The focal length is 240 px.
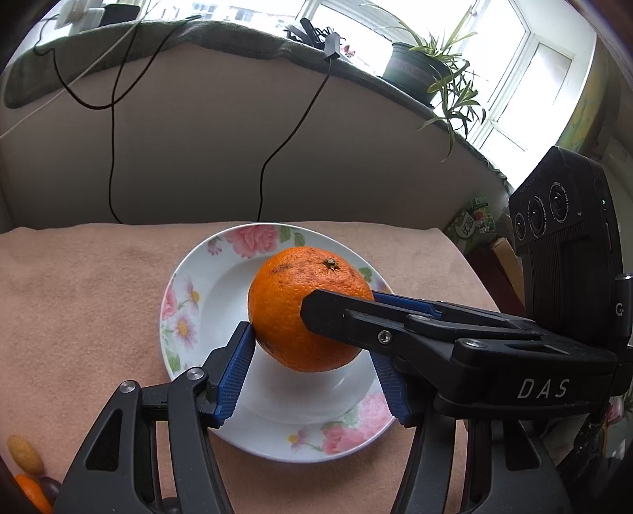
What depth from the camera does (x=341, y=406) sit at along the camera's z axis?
0.138 m

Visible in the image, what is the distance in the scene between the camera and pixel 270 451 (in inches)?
3.64

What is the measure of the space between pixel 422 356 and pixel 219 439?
126mm

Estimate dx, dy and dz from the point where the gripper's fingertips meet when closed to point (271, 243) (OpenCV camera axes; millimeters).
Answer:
(-33, -51, 68)

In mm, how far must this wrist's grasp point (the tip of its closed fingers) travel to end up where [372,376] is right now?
70

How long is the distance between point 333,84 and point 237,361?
354 mm

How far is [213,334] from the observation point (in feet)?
0.467

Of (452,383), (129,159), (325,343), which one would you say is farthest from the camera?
(129,159)

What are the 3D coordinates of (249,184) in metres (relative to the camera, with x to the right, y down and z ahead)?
(-0.096, -0.122, 0.354)

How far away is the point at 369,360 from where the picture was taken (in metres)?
0.170

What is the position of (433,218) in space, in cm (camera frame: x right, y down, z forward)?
(37.7, -13.9, 68.0)

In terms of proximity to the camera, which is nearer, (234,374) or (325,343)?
(234,374)

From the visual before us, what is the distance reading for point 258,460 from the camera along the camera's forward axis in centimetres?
10.8

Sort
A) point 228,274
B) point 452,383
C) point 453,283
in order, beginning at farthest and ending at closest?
point 453,283
point 228,274
point 452,383

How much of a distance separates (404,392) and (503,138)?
2.216m

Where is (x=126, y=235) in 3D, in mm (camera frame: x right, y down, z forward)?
(-166, -25, 171)

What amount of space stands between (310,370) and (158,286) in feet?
0.420

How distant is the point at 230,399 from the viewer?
7.4 centimetres

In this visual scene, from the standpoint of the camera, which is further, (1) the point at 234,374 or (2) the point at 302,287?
(2) the point at 302,287

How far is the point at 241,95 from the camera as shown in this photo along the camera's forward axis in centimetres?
24.5

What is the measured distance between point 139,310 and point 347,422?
157 millimetres

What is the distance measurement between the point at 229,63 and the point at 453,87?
1.139 feet

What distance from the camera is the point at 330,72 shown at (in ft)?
0.850

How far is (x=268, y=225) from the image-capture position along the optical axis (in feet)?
0.656

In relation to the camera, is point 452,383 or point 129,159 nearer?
point 452,383

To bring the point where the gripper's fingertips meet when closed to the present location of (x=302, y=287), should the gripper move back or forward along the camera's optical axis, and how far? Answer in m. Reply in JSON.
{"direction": "back", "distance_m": 0.021}

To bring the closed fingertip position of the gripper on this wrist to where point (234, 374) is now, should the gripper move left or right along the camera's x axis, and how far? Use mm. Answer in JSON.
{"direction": "left", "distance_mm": 29}
